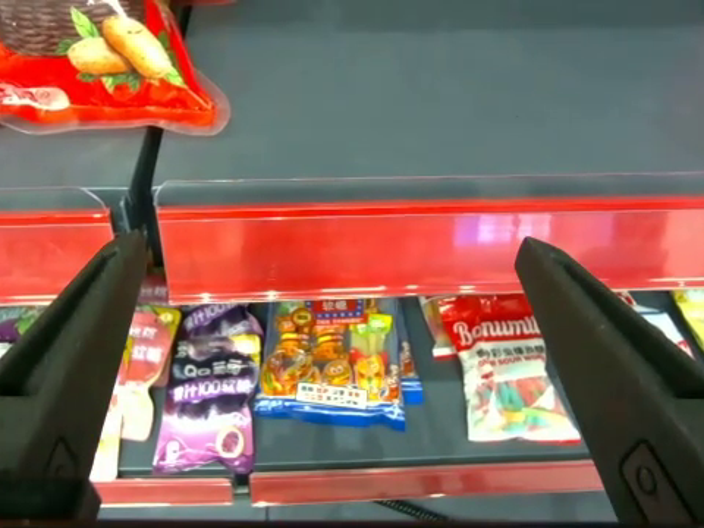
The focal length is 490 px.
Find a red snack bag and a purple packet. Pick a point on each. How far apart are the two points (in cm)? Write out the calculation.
Red snack bag: at (43, 66), depth ~ 19.3 cm
Purple packet: at (206, 430), depth ~ 48.1 cm
Offset in the image plane ~ 24.2 cm
Depth offset = 48.1 - 19.3 = 28.8 cm
Distance = sqrt(offset in the image plane**2 + depth offset**2) = sqrt(24.2**2 + 28.8**2) = 37.6 cm
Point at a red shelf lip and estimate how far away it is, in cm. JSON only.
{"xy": [525, 477], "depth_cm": 47.8}
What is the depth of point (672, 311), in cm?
56.7
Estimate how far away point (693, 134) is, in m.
0.195
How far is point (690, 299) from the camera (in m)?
0.572
